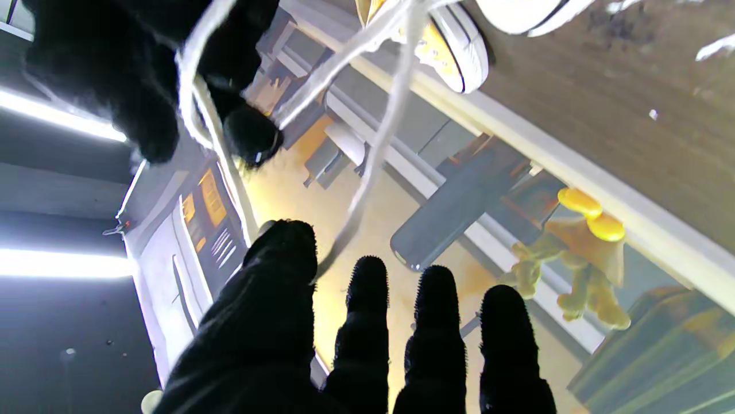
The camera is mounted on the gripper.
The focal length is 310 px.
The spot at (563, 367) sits 365 mm from the camera.
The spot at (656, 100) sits 207 mm from the camera.
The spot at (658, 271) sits 331 mm from the camera.
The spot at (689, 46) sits 154 mm from the camera.
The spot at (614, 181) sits 353 mm from the camera.
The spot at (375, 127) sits 603 mm from the camera.
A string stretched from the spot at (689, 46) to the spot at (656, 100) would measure 62 mm.
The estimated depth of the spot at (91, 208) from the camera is 3061 mm.
